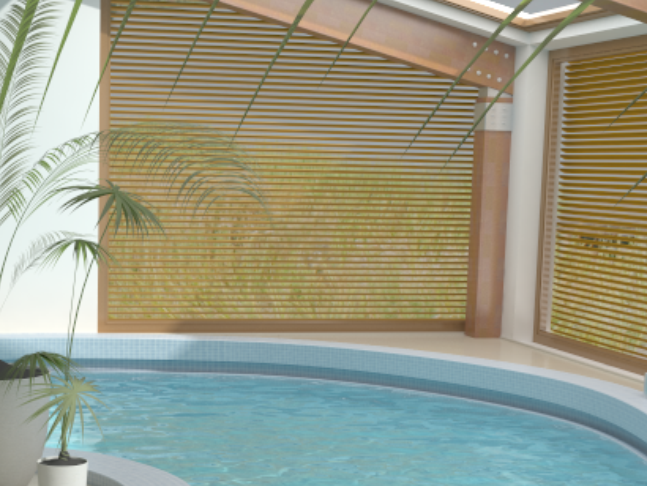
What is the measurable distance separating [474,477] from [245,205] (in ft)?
43.1

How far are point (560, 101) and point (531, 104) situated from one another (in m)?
0.33

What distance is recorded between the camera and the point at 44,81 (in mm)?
13983

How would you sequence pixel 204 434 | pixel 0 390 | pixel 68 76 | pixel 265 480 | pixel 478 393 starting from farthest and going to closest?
pixel 68 76, pixel 478 393, pixel 204 434, pixel 265 480, pixel 0 390

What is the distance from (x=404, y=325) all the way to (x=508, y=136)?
7.54ft

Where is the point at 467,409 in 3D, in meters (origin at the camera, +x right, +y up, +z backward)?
(1.24, -1.44, -12.04)

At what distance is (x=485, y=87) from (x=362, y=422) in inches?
198

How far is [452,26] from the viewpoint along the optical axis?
581 inches

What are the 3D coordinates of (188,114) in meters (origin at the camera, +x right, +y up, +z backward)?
(-1.42, 1.34, -14.86)

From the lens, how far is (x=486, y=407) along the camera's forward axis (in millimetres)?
12146

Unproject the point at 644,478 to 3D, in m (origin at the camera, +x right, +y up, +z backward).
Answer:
(2.17, -1.60, -9.48)

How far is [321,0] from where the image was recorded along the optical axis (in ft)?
47.1

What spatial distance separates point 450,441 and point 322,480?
179 cm

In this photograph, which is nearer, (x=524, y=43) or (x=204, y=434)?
(x=204, y=434)

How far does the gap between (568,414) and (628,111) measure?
10.9 ft

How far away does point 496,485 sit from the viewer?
9122mm

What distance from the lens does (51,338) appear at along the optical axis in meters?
13.4

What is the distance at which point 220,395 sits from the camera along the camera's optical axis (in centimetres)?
1235

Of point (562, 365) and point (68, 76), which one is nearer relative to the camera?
point (562, 365)

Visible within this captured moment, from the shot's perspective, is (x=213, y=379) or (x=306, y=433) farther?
(x=213, y=379)

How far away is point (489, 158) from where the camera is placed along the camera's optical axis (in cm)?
1497

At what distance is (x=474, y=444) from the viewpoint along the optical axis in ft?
34.4

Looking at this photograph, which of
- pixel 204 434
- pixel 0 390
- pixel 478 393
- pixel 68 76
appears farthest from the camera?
pixel 68 76
